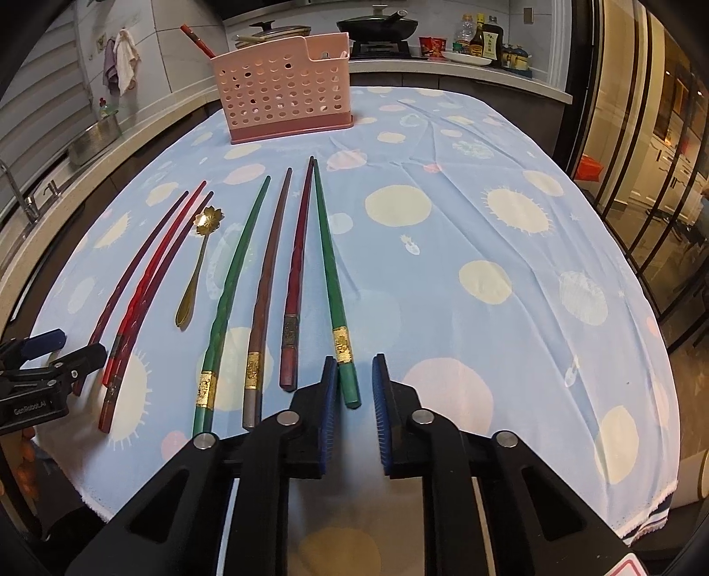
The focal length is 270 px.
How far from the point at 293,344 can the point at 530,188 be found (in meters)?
0.263

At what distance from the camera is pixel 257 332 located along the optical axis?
141mm

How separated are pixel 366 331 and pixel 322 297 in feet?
0.108

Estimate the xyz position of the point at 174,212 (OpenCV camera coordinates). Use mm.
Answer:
(-191, -90, 232)

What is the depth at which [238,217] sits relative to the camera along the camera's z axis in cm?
20.9

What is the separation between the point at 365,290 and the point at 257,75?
329 mm

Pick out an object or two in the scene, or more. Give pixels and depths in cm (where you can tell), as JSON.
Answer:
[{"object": "pan", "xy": [379, 26]}, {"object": "green chopstick", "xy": [333, 283], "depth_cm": 16.0}, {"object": "red chopstick", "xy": [197, 41]}, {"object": "spoon", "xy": [197, 265], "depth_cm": 17.9}]

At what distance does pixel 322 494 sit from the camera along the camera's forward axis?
3.67 inches

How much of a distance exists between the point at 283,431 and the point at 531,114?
1129 millimetres

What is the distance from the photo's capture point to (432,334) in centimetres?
13.7

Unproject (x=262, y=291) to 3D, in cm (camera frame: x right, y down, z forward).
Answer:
(-5.6, -0.4, 15.8)

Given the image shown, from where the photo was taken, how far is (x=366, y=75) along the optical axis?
654 mm

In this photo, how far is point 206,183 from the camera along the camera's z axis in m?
0.261

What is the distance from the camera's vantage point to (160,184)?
0.946 feet

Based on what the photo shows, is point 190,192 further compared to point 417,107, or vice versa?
point 417,107

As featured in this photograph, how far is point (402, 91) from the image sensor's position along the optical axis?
45.5cm

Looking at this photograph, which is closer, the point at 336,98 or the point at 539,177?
the point at 539,177

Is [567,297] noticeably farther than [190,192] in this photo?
No
